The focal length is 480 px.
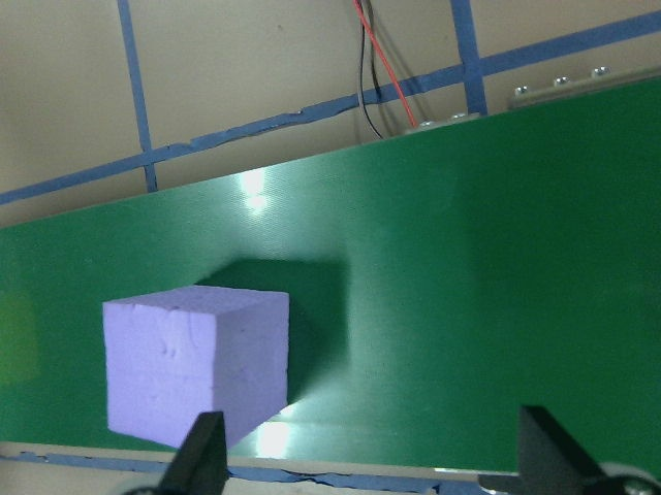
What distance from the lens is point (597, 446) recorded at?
18.9 cm

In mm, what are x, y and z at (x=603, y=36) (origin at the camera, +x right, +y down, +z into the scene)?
(134, -105, 237)

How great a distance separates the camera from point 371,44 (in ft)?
0.932

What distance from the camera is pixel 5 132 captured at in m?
0.421

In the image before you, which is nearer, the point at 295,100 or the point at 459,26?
the point at 459,26

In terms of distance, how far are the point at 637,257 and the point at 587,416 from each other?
0.066m

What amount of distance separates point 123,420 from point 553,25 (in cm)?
28.7

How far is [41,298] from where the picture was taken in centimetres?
31.1

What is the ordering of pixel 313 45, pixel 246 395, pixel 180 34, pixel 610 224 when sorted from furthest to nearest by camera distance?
pixel 180 34, pixel 313 45, pixel 246 395, pixel 610 224

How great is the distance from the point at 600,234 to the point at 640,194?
0.020 metres

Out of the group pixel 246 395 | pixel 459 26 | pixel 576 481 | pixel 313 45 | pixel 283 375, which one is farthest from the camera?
pixel 313 45

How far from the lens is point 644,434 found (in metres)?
0.182

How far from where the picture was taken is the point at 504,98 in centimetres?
25.8

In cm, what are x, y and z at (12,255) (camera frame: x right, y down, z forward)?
(-21.7, 0.6, 32.1)

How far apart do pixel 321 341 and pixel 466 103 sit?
0.153 metres

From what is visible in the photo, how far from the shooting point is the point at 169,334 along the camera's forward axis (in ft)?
0.664

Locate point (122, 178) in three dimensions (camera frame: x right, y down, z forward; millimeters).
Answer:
(-164, -53, 370)

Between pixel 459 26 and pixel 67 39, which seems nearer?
pixel 459 26

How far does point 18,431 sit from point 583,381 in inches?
13.97

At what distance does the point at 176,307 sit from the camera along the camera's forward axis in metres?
0.207

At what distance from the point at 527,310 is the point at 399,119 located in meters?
0.139

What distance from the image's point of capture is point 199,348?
19.7 centimetres

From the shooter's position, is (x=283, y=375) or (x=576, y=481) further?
(x=283, y=375)
